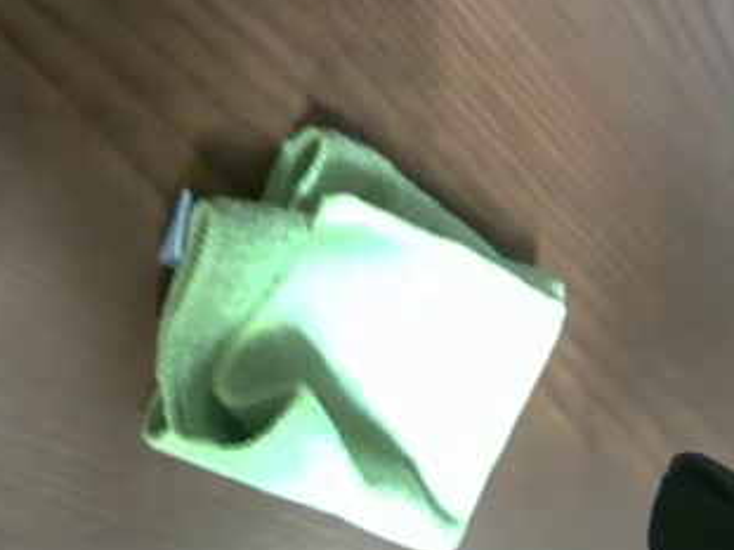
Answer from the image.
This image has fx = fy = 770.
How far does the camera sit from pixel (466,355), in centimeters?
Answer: 28.8 centimeters.
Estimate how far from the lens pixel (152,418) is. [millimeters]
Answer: 243 millimeters.
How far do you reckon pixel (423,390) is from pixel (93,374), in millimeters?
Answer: 117 millimeters.
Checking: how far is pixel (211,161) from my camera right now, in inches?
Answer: 9.5 inches.
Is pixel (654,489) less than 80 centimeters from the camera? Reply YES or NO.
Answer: YES.
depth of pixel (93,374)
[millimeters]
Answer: 236 millimeters.
